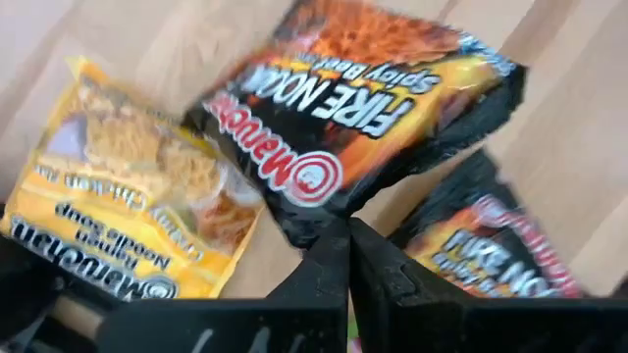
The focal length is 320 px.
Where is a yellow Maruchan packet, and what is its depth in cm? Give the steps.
Pixel: (133, 207)
Opposite edges: (38, 145), (241, 255)
Size in the image = √((241 − 38)² + (255 − 145)²) = 231 px
Actual size ≈ 13.0 cm
Depth = focal length × actual size / size in the image = 320 × 13.0 / 231 = 18.0 cm
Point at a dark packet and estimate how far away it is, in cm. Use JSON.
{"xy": [469, 234], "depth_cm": 19.5}
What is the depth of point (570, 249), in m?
0.232
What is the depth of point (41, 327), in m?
0.214
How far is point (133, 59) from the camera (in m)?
0.201
